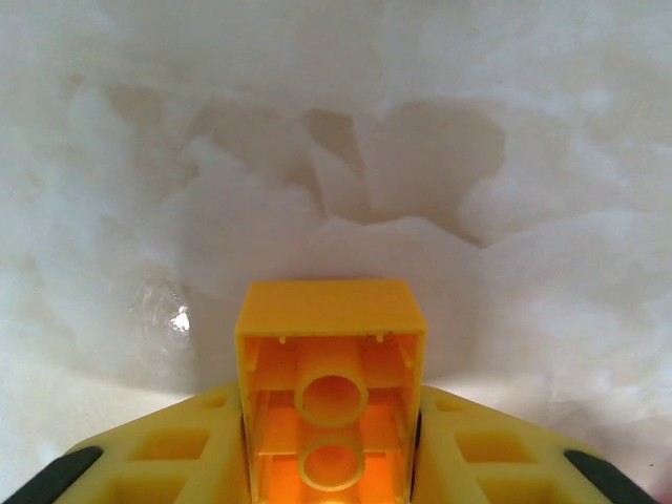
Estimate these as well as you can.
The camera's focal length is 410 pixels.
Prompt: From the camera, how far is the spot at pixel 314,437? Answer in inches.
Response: It's roughly 3.2 inches from the lens.

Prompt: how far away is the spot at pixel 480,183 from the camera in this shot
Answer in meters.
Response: It's about 0.084 meters away.

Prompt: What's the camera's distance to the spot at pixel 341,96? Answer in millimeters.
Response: I'd say 76 millimeters.

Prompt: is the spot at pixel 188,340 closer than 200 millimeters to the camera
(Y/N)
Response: Y

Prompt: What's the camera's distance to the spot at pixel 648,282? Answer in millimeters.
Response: The spot at pixel 648,282 sits about 94 millimeters away.

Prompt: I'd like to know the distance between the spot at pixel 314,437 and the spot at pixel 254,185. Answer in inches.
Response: The distance is about 2.0 inches.

